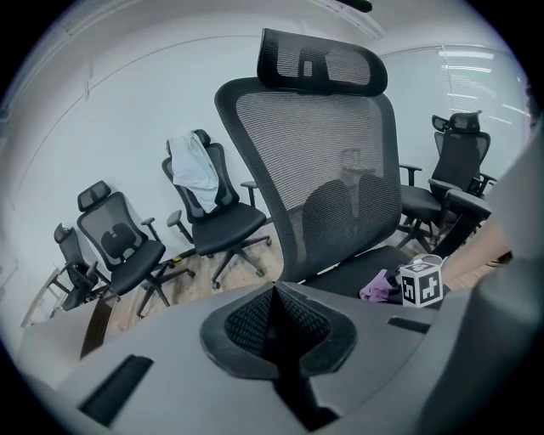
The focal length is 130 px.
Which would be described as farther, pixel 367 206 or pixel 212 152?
pixel 212 152

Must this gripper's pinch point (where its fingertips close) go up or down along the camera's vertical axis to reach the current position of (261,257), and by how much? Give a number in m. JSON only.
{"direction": "down", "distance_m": 0.278}

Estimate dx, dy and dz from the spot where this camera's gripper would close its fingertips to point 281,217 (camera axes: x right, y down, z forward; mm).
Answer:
(11, -60, 143)

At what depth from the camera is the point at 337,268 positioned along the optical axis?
41.9cm

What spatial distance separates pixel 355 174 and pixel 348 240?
0.176 m

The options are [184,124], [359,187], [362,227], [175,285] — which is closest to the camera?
[359,187]

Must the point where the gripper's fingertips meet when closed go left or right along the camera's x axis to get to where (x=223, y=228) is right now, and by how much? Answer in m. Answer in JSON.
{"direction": "left", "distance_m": 0.321}

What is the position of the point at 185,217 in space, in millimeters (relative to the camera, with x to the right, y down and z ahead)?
(-808, -33, 1078)

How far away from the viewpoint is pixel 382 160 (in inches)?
10.96

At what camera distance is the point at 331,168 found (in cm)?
26.2

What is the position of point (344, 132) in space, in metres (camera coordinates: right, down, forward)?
(0.173, -0.212, 0.249)

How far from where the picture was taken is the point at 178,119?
0.748m

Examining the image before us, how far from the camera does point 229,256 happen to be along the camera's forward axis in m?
1.027

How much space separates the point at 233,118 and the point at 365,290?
538 millimetres

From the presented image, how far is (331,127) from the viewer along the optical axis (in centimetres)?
24.3

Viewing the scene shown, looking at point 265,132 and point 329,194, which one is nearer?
point 265,132

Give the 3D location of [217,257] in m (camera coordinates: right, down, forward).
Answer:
(-0.550, 0.375, 1.209)

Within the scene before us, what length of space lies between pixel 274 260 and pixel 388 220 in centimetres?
88.0

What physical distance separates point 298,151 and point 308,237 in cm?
18.6

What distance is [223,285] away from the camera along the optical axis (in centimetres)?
92.6

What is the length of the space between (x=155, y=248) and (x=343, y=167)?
118.3 centimetres

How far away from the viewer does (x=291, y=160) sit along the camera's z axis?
24.4 centimetres

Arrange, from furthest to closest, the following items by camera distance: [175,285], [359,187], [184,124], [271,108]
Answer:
[175,285] → [184,124] → [359,187] → [271,108]

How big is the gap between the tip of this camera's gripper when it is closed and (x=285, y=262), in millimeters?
170

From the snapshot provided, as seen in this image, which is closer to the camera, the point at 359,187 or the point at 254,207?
the point at 359,187

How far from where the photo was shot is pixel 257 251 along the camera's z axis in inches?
46.97

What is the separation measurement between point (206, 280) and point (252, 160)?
1.116 metres
